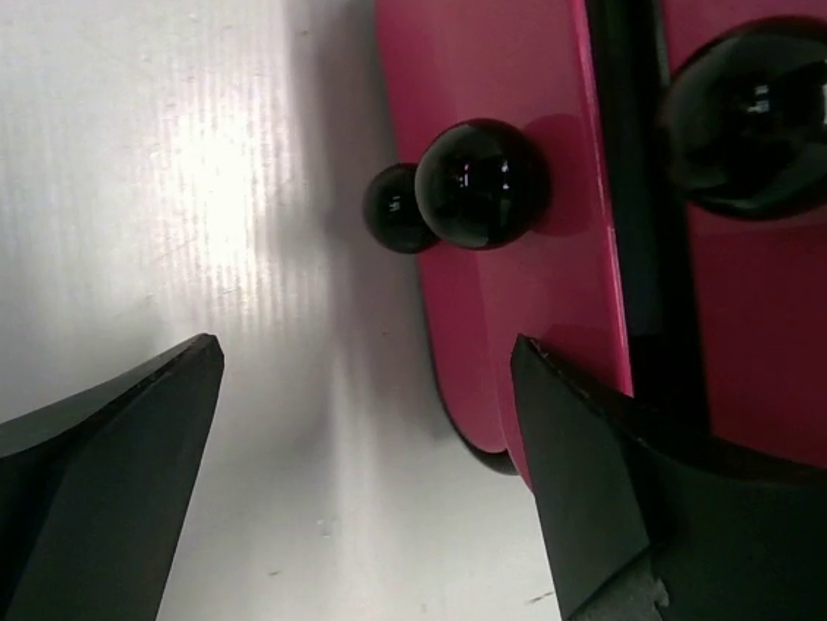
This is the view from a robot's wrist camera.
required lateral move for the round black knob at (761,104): right
